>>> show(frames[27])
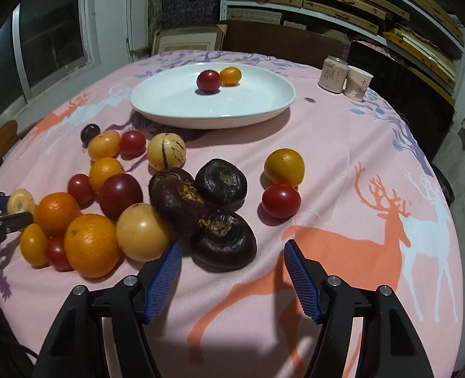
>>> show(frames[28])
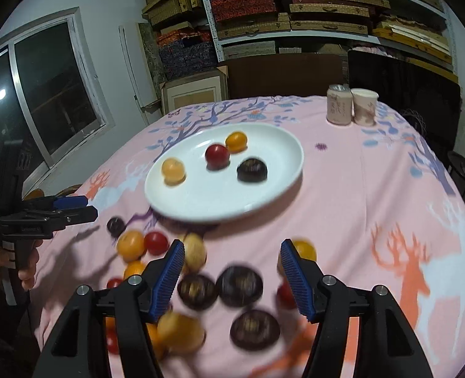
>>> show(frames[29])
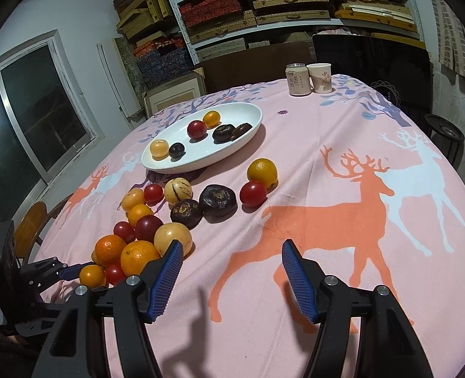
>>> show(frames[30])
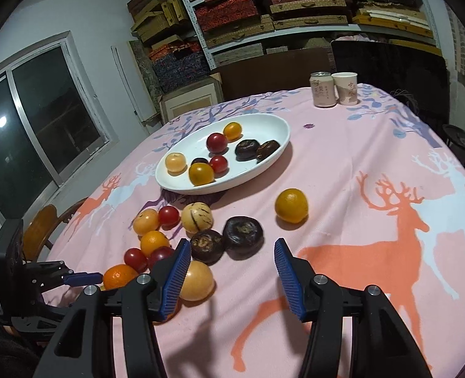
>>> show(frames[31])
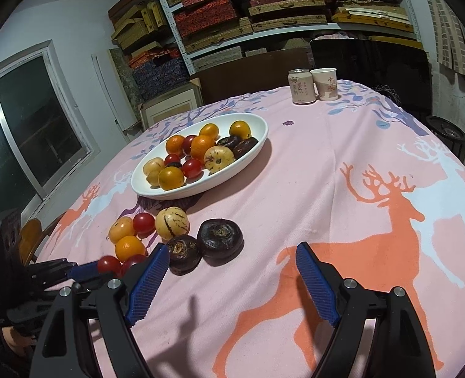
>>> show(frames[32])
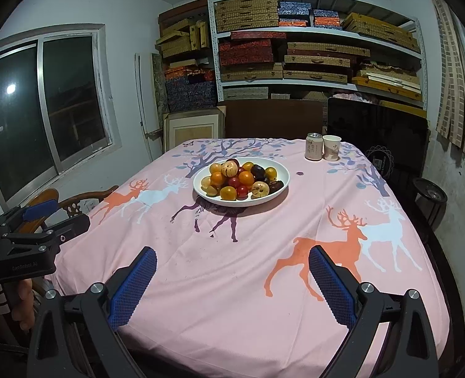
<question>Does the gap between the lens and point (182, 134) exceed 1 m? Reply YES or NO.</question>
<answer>YES</answer>
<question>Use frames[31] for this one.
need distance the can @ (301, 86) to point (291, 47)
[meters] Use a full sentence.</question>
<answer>A straight line from the can @ (301, 86) to point (291, 47) would be 1.037 m long.</answer>
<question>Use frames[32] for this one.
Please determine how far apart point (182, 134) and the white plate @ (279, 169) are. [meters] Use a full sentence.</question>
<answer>The vector from point (182, 134) to the white plate @ (279, 169) has a length of 1.396 m.</answer>
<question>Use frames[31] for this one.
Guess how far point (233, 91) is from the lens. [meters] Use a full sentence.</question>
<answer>The depth of point (233, 91) is 1.284 m.</answer>
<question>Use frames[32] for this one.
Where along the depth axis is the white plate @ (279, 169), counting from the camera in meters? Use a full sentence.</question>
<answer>The white plate @ (279, 169) has a depth from the camera of 0.534 m.</answer>
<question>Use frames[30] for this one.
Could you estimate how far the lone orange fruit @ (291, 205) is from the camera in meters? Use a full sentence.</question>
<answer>The depth at the lone orange fruit @ (291, 205) is 0.185 m.</answer>
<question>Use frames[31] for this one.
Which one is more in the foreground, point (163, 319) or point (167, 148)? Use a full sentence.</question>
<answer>Looking at point (163, 319) and point (167, 148), what sits nearer the lens is point (163, 319).</answer>
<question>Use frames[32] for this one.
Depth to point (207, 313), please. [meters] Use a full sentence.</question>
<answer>Along the camera's viewing axis, point (207, 313) is 0.219 m out.</answer>
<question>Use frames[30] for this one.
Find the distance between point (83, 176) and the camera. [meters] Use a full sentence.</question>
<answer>Seen from the camera, point (83, 176) lies at a depth of 1.064 m.</answer>
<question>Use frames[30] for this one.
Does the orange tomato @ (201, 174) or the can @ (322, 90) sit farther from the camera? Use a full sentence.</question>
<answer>As for the orange tomato @ (201, 174) and the can @ (322, 90), the farther away is the can.</answer>
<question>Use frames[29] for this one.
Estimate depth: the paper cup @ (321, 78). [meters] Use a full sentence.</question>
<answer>From the lens, the paper cup @ (321, 78) is about 0.415 m away.</answer>
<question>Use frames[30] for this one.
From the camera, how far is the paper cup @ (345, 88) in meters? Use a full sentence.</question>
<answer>The picture puts the paper cup @ (345, 88) at a depth of 0.373 m.</answer>
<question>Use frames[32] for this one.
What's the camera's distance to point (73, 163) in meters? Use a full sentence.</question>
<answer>The distance between the lens and point (73, 163) is 1.048 m.</answer>
